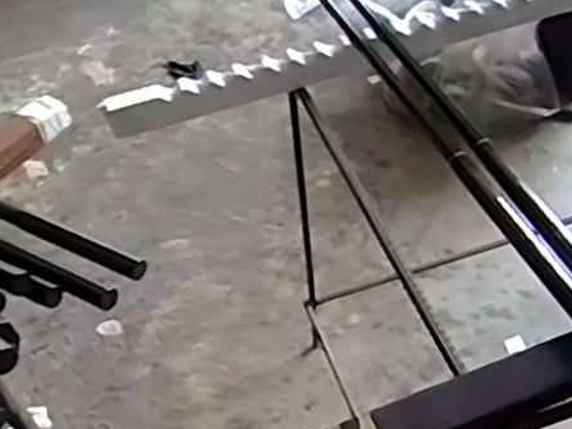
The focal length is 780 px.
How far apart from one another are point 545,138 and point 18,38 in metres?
1.191

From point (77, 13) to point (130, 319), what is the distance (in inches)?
35.96

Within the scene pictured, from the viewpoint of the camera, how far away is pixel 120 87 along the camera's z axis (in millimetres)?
1681

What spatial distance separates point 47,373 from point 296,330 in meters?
0.392

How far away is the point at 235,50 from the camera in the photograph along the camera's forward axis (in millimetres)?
1713

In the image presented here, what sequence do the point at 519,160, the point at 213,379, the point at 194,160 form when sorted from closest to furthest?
1. the point at 213,379
2. the point at 519,160
3. the point at 194,160

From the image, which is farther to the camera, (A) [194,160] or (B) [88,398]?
(A) [194,160]

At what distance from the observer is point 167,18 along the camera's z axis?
1804 millimetres

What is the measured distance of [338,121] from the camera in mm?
1439

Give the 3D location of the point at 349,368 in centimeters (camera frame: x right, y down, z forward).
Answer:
(9.4, 22.8, 112.8)

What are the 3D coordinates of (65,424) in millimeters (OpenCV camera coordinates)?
(-325, 311, 1140)

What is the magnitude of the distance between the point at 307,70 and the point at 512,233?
305 mm

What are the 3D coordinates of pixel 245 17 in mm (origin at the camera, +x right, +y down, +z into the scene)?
(-85, -429, 1794)

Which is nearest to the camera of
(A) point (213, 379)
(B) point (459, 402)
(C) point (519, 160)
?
(B) point (459, 402)

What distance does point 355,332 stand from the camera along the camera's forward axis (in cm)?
117.2

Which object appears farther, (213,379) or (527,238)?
(213,379)

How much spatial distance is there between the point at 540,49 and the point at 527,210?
824 millimetres

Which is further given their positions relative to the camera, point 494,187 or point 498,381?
point 494,187

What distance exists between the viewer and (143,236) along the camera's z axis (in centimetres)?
141.6

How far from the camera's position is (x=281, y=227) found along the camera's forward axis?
4.335ft

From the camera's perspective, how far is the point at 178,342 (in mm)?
1221

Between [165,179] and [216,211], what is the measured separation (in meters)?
0.151

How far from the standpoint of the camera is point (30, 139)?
0.783 m
